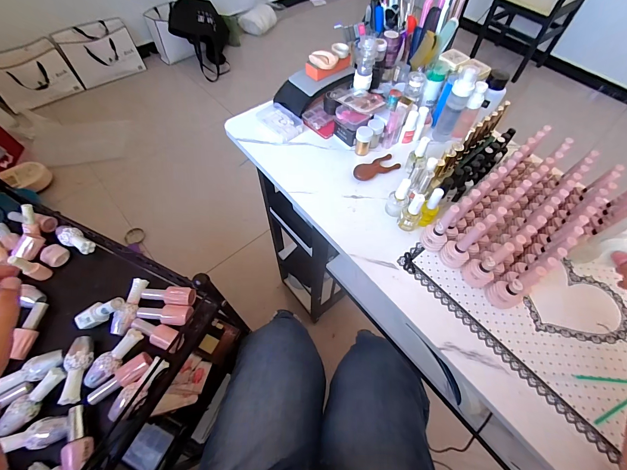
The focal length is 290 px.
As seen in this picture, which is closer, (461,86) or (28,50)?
(461,86)

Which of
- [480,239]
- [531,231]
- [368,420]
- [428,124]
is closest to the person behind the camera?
[531,231]

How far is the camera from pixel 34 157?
4.760 feet

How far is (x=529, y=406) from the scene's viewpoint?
13.85 inches

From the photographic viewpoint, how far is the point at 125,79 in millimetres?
1812

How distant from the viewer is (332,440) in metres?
0.519

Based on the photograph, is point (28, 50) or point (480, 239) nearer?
point (480, 239)

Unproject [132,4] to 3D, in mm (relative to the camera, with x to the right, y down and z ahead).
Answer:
(-1091, -1397, 1792)

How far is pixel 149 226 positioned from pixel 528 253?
1.386 metres

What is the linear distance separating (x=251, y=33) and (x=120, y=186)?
1507 millimetres

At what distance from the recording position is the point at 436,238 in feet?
1.409

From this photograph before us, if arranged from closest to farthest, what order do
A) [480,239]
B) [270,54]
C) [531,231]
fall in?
[531,231] < [480,239] < [270,54]

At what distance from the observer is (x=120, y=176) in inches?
56.91

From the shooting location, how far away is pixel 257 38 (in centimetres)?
216.9

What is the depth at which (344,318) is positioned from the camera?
1.113 m

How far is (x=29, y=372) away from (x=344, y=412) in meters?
0.500

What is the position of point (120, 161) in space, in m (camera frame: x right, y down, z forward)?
(-0.956, -0.367, 1.481)

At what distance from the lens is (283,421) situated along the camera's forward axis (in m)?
0.509

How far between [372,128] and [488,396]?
0.443m

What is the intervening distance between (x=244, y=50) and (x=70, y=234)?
2.040 m

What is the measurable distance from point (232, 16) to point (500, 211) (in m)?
2.322

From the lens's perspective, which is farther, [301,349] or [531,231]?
[301,349]

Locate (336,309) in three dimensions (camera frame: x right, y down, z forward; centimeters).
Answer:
(9.1, 28.5, 113.1)
